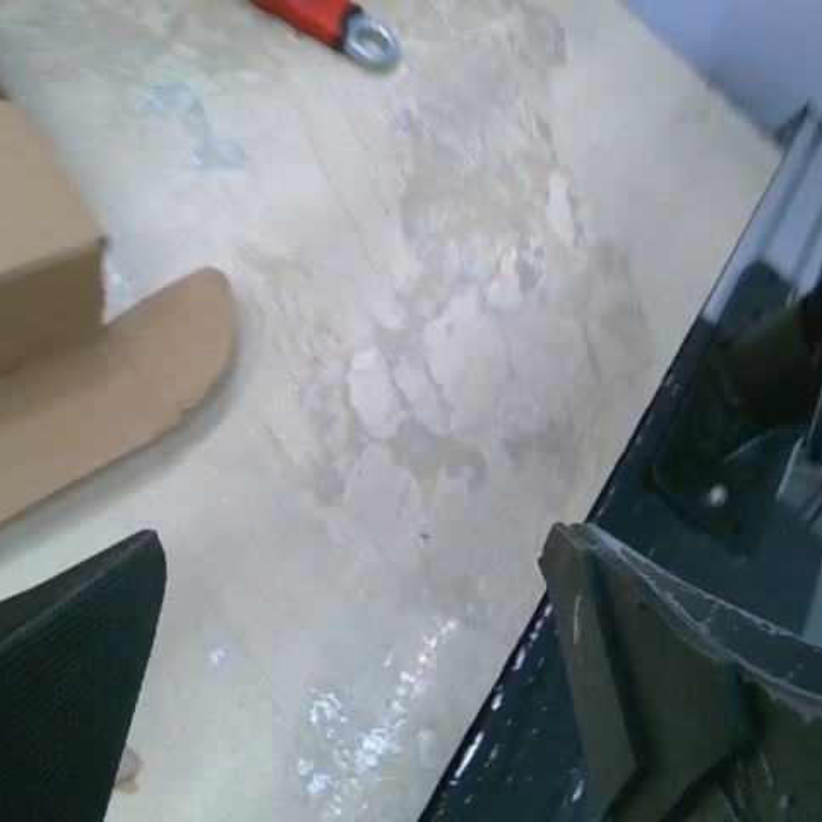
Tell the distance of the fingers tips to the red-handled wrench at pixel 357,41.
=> Approx. 344 millimetres
